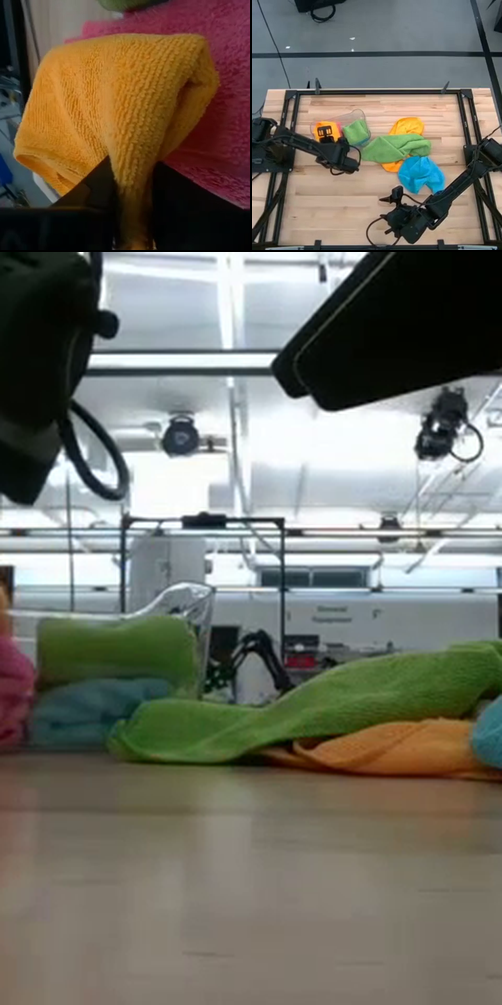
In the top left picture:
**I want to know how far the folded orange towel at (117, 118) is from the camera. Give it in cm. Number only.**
8.6

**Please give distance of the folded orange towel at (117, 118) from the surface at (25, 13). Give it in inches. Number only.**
11.5

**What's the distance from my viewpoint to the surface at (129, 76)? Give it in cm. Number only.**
8.9

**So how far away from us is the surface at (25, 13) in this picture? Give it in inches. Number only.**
11.8

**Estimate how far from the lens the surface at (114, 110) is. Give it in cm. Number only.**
8.7

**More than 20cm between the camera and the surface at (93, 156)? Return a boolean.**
false

